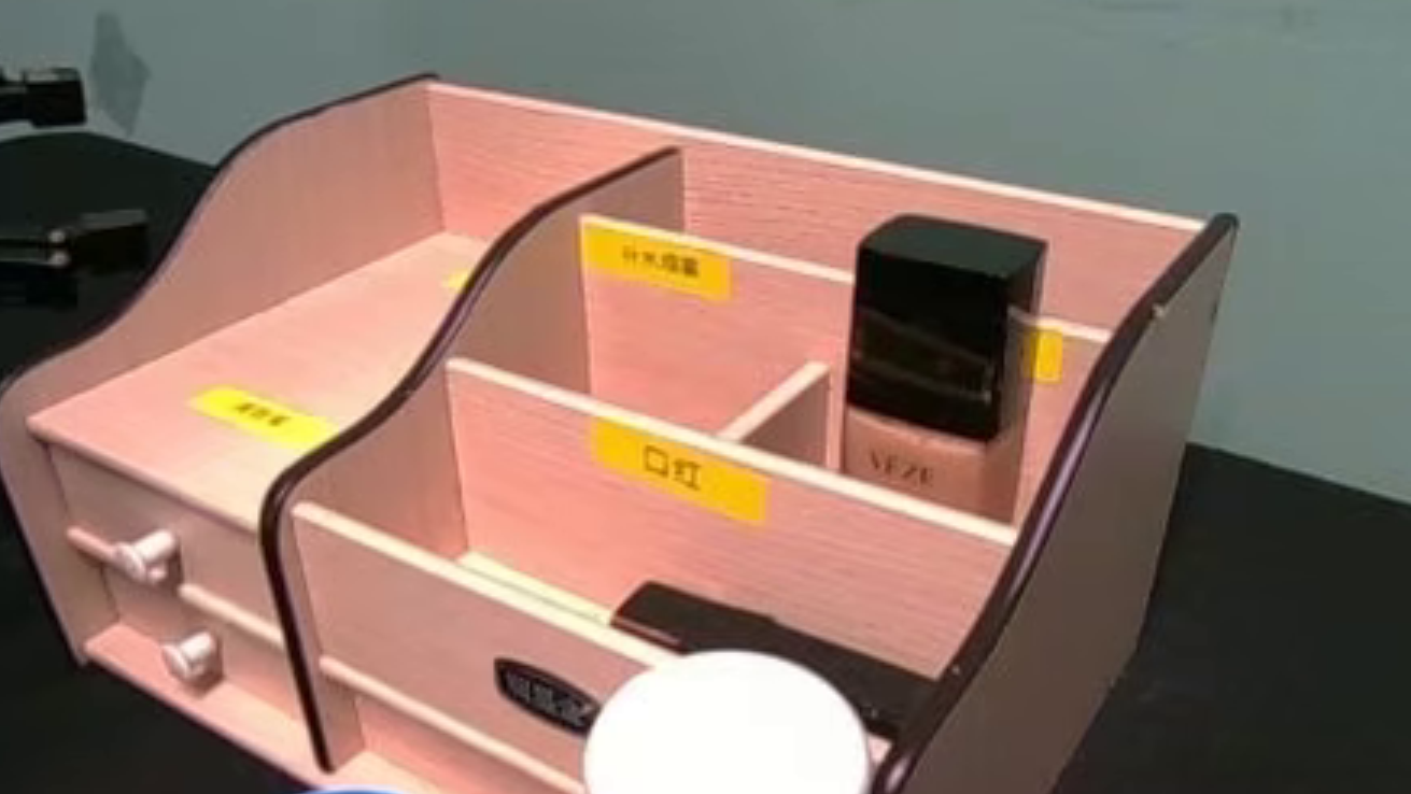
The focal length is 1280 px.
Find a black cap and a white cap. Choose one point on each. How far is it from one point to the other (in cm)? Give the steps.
Black cap: at (941, 288), depth: about 27.5 cm
White cap: at (724, 756), depth: about 15.6 cm
Difference in the image plane: about 9.8 cm
Depth difference = 27.5 - 15.6 = 11.9 cm
Distance = sqrt(difference in the image plane^2 + depth difference^2) = sqrt(9.8^2 + 11.9^2) = 15.4 cm
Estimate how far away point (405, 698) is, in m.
0.314
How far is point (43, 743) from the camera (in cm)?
36.6
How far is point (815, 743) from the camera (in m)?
0.157
